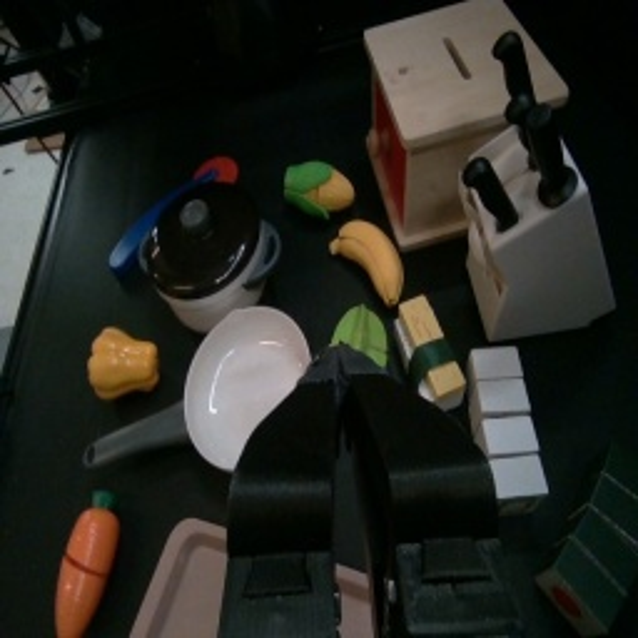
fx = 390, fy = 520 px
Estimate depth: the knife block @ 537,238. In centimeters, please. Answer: 27.4
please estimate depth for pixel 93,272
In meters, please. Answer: 0.460
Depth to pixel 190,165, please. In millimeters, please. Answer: 531
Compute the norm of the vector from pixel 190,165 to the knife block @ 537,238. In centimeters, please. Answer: 43.3
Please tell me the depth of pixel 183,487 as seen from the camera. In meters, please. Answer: 0.333
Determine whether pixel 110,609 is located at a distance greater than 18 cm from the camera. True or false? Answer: True
